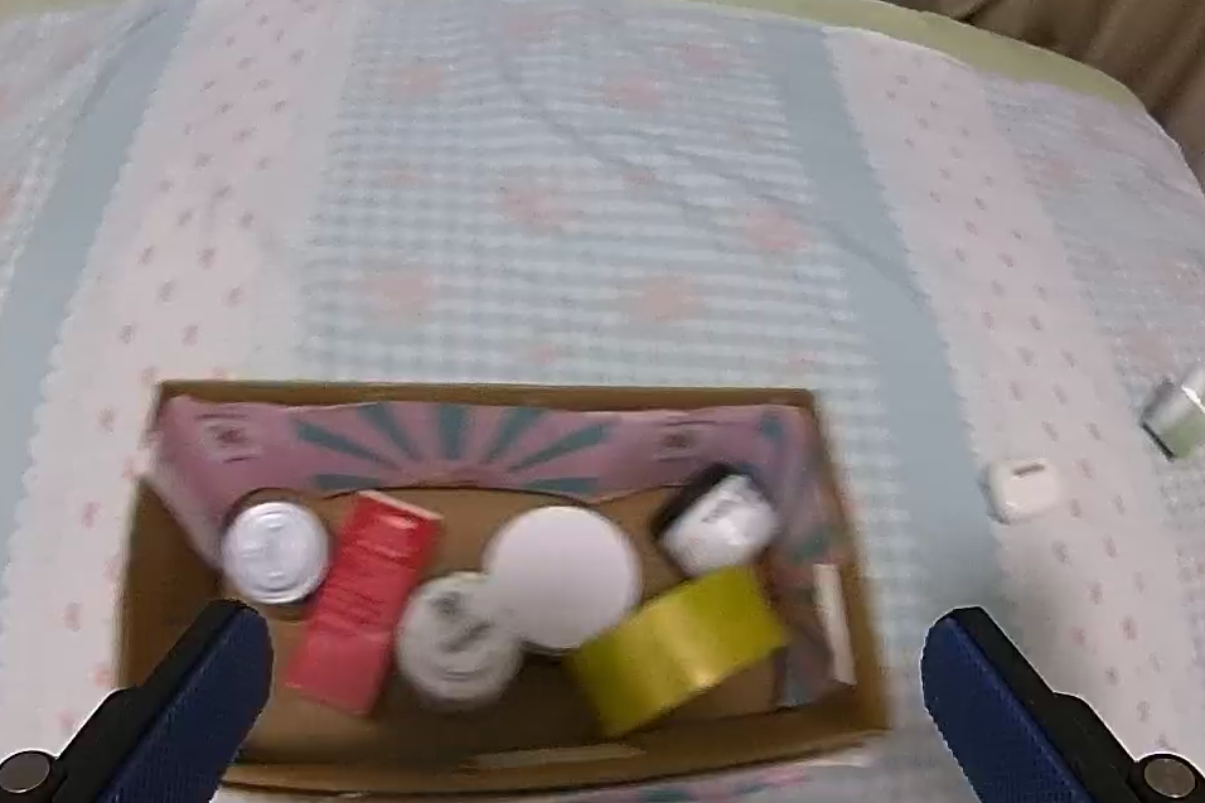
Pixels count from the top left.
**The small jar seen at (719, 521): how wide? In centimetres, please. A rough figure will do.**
6 centimetres

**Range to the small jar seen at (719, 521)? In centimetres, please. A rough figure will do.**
36 centimetres

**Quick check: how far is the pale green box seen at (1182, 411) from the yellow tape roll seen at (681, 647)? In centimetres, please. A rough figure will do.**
43 centimetres

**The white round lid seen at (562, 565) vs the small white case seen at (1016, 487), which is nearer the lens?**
the white round lid

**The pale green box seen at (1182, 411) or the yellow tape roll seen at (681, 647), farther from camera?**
the pale green box

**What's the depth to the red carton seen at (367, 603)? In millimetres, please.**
327 millimetres

